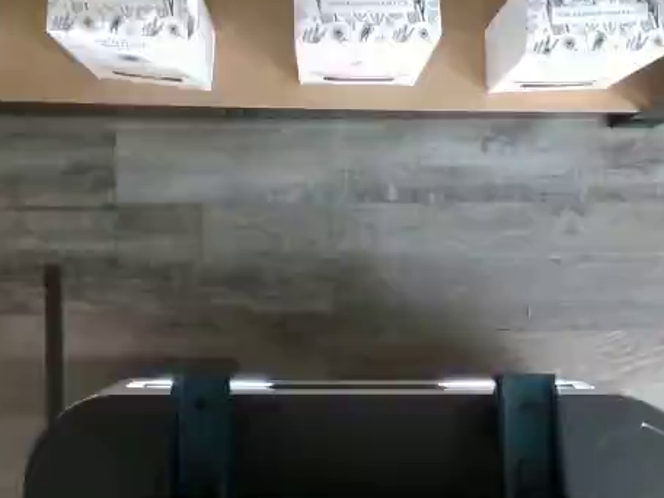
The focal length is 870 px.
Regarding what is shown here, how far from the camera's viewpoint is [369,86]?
91.7 centimetres

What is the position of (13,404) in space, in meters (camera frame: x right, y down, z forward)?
(-0.358, 0.175, 0.975)

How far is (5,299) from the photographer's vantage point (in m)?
0.98

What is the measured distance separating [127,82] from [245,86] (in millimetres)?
123

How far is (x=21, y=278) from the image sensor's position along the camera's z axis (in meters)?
0.98

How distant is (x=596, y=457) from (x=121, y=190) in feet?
1.93

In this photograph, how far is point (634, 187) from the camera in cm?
99.0

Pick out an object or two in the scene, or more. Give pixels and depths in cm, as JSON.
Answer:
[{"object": "dark mount", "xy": [361, 484], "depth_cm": 63.5}]

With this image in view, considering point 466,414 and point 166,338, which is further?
point 166,338

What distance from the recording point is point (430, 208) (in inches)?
38.85

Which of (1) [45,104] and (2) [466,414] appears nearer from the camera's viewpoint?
(2) [466,414]

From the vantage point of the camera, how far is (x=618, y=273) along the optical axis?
98.7 centimetres

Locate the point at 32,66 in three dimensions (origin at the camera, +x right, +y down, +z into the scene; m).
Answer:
(-0.314, -0.192, 0.917)

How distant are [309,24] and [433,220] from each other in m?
0.32

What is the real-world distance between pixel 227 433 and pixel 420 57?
38.1 cm

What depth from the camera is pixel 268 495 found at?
0.64m

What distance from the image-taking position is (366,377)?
98.0cm

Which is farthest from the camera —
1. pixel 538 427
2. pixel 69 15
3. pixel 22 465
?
pixel 22 465
